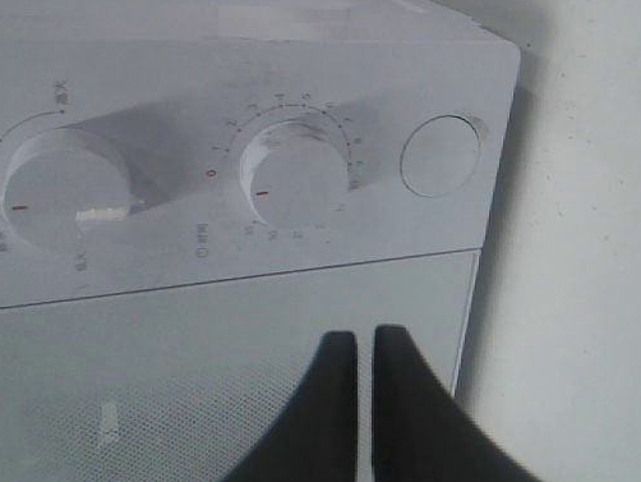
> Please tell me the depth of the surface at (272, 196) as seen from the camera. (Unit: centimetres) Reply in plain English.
22.2 centimetres, roughly.
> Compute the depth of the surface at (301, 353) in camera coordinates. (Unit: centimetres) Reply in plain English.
Maybe 28.1 centimetres.
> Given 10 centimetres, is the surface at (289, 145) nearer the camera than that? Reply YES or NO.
NO
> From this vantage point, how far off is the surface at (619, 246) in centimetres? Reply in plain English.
The camera is 21.9 centimetres from the surface at (619, 246).
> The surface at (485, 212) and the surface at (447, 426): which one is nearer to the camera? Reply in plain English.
That would be the surface at (447, 426).
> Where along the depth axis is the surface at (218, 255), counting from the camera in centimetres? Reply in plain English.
Roughly 24.6 centimetres.
